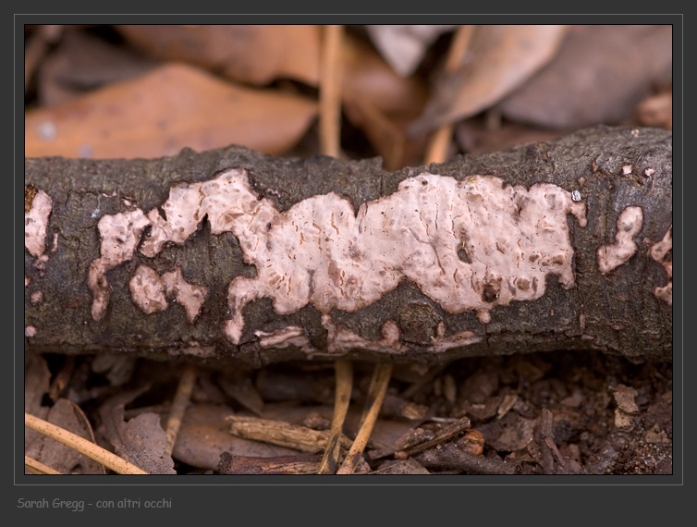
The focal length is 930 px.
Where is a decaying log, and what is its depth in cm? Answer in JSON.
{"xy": [353, 251], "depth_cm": 10.2}
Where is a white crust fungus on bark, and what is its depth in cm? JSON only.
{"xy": [367, 247], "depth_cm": 10.2}
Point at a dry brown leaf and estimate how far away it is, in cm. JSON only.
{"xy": [168, 119], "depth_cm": 13.5}
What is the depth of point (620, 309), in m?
0.102
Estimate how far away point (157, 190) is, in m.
0.106
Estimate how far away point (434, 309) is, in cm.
10.3
